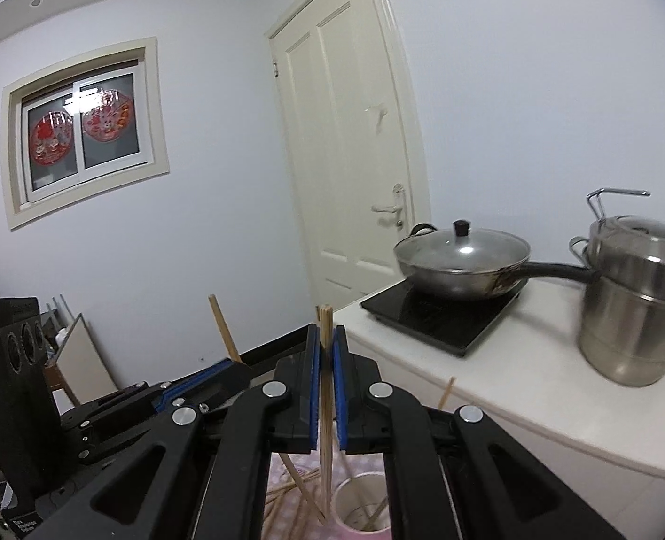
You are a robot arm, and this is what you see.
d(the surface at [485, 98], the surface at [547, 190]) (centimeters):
30.6
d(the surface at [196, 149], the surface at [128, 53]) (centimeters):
77.8
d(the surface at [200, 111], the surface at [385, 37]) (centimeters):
105.4
